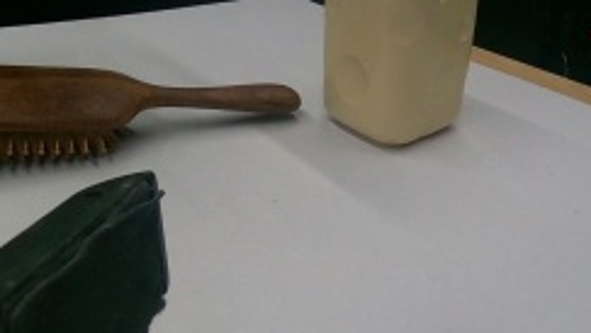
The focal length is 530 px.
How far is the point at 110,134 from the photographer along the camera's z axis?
0.357 meters

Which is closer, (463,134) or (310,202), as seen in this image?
(310,202)

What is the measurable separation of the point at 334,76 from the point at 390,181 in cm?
8.9

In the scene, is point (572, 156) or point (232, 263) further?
point (572, 156)

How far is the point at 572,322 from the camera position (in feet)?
0.723

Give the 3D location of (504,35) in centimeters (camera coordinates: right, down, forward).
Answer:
(67.3, -42.4, 161.8)

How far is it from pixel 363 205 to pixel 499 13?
1525 millimetres

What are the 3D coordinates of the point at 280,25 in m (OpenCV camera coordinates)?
(-0.014, -0.159, 0.599)

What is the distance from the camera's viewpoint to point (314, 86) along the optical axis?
451mm

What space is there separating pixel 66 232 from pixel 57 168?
284 millimetres

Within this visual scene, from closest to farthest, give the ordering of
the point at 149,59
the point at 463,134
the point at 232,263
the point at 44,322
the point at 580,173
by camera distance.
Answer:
the point at 44,322 → the point at 232,263 → the point at 580,173 → the point at 463,134 → the point at 149,59

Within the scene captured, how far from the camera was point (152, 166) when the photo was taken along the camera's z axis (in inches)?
13.30

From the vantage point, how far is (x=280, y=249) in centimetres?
26.9

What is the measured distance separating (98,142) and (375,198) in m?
0.176

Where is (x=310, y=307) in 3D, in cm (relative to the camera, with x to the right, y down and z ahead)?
(0.7, 6.2, 23.4)

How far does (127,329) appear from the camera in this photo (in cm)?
8.1

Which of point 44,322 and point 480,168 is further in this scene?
point 480,168

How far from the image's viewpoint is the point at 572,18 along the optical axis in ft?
5.944

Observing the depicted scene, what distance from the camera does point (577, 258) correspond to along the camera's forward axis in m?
0.255

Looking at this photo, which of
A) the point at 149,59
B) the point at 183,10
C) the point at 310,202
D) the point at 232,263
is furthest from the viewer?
the point at 183,10

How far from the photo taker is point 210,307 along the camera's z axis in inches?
9.32

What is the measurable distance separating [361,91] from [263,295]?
16.0 cm

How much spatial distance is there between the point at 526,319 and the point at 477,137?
0.177 meters
